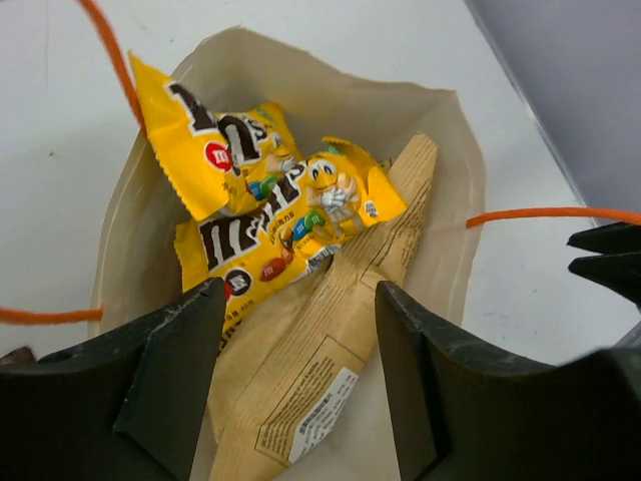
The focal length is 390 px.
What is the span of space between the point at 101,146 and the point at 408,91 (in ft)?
1.103

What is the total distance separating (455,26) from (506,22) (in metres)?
0.091

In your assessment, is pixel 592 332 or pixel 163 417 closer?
pixel 163 417

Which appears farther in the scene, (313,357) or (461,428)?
(313,357)

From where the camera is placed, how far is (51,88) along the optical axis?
0.398m

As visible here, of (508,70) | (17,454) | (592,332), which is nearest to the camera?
(17,454)

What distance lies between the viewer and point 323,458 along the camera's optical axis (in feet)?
0.715

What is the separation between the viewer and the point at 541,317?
524 millimetres

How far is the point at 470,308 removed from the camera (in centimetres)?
49.5

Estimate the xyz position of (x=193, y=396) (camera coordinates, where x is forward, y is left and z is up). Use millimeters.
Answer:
(113, 34, -44)

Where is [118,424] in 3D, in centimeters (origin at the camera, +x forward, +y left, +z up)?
(7.1, 3.5, -3.3)

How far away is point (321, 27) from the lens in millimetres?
504

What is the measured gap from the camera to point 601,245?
0.302 meters

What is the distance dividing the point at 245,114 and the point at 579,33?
550mm

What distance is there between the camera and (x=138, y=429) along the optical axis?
79 mm

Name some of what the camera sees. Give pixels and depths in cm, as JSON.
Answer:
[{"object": "cream paper bag", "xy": [463, 150], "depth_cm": 20.4}, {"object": "crinkly tan pouch", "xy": [321, 351], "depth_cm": 21.1}]

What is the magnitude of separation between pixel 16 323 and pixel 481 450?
42.0 centimetres

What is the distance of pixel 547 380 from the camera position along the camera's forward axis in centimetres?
4.2
